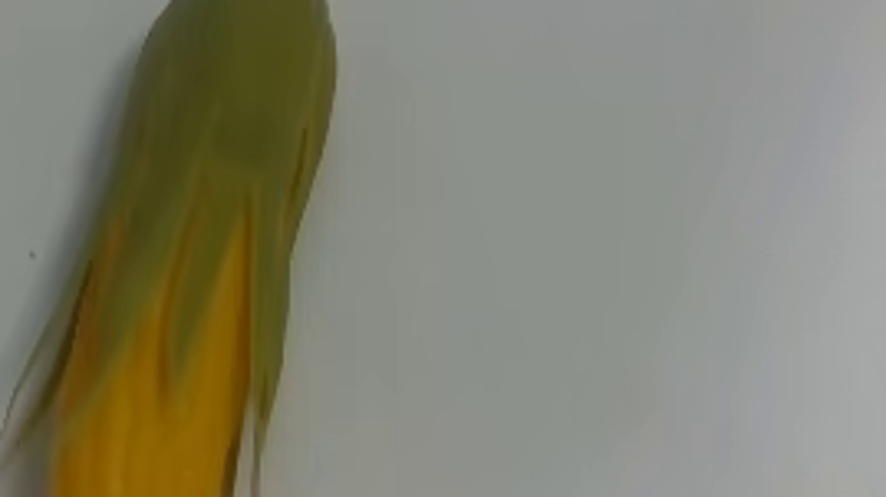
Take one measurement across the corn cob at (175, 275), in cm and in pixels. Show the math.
Physical span ≈ 4.8 cm
Edges: (78, 258), (289, 296)
Span in the image = sqrt((289 - 78)^2 + (296 - 258)^2) = 214 px
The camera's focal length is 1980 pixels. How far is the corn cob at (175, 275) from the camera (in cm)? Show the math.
Distance = focal length * physical span / span in the image = 1980 * 4.8 / 214 = 44.4 cm
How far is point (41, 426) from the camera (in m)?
0.446
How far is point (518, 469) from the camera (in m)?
0.449
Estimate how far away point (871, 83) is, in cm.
53.8
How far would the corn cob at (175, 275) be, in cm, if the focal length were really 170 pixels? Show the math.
Distance = focal length * physical span / span in the image = 170 * 4.8 / 214 = 3.8 cm
